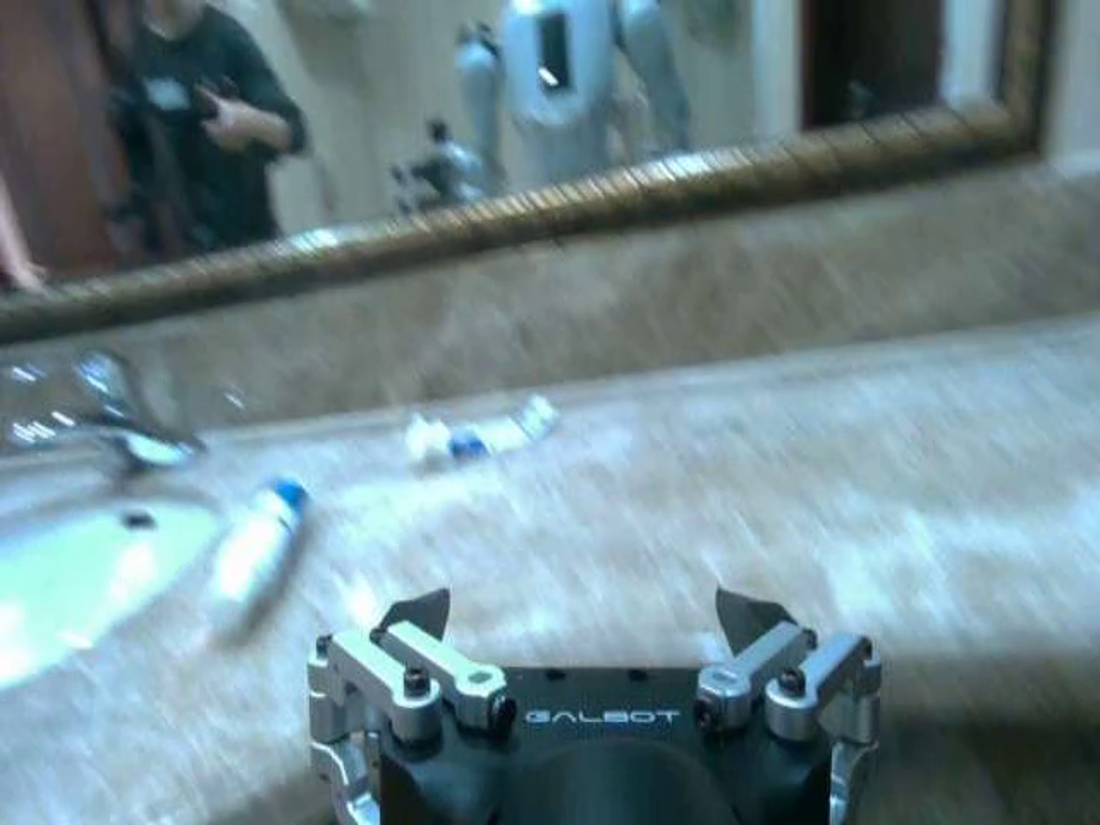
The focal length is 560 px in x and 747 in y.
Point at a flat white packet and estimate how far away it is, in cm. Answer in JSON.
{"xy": [483, 432], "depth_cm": 60.9}
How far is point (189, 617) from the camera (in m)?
0.420
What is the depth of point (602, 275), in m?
0.640
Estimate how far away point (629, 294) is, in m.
0.640
